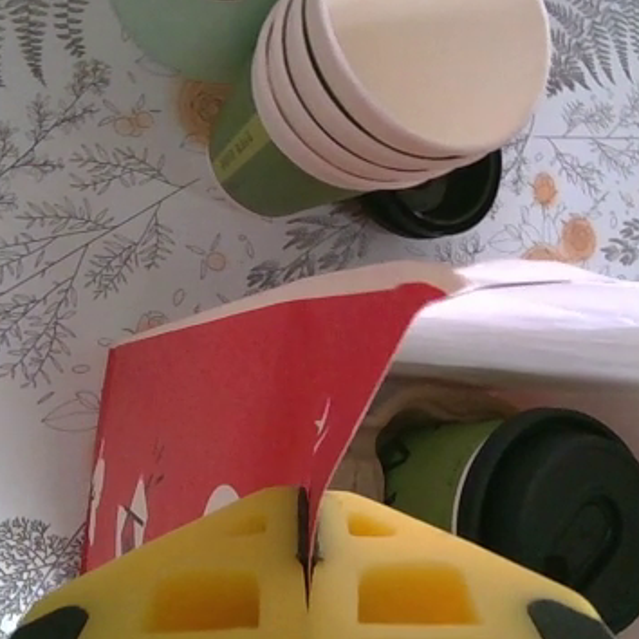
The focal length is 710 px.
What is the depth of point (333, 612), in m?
0.063
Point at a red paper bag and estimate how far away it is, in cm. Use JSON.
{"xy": [233, 414], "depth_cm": 12.7}
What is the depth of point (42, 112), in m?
0.320
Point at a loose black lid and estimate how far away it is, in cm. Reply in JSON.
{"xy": [437, 195], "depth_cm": 37.9}
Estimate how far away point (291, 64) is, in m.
0.226
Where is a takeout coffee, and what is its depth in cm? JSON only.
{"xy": [558, 511], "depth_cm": 18.2}
